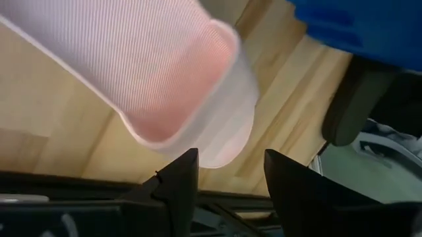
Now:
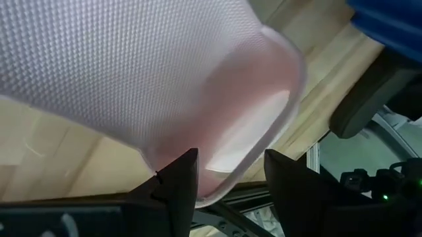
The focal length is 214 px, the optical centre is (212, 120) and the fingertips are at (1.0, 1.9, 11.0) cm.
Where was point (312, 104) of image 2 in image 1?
[296, 110]
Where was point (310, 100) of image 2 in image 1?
[292, 105]
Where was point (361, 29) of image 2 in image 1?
[315, 39]
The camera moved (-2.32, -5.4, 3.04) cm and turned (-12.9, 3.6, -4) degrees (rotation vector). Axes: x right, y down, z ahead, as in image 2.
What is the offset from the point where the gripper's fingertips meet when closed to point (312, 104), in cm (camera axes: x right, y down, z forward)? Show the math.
Match in image 1: (296, 110)
Lens distortion: small
With the camera's turn undone = (296, 110) rotated by (12.9, -3.6, 4) degrees = (285, 67)
Disparity in y = 67 - 104 = -37 px
Pixels from centre = 67 - 120 = -53 px
Depth = (focal length · move down - pixels from centre · move ahead) / disparity = (214 · (-5.4) - (-53) · 3.04) / (-37) = (-1155.6 - (-161.12)) / (-37) = -994.48 / (-37) = 26.9 cm
Right of the camera = (x - centre x) · depth / focal length = (312 - 212) · 26.9 / 214 = 12.6 cm
Down from the camera = (y - centre y) · depth / focal length = (104 - 120) · 26.9 / 214 = -2.0 cm
From the fingertips = (right, down, depth) - fingertips = (12.6, -2.0, 26.9) - (1.0, 1.9, 11.0) = (11.6, -3.9, 15.9) cm
Between the fingers? no
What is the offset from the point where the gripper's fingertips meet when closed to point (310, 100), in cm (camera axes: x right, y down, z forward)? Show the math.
Match in image 1: (292, 105)
Lens distortion: small
With the camera's turn undone = (292, 105) rotated by (12.9, -3.6, 4) degrees = (282, 61)
Disparity in y = 61 - 100 = -39 px
Pixels from centre = 61 - 120 = -59 px
Depth = (focal length · move down - pixels from centre · move ahead) / disparity = (214 · (-5.4) - (-59) · 3.04) / (-39) = (-1155.6 - (-179.36)) / (-39) = -976.24 / (-39) = 25.0 cm
Right of the camera = (x - centre x) · depth / focal length = (310 - 212) · 25.0 / 214 = 11.4 cm
Down from the camera = (y - centre y) · depth / focal length = (100 - 120) · 25.0 / 214 = -2.3 cm
From the fingertips = (right, down, depth) - fingertips = (11.4, -2.3, 25.0) - (1.0, 1.9, 11.0) = (10.4, -4.2, 14.0) cm
Between the fingers? no
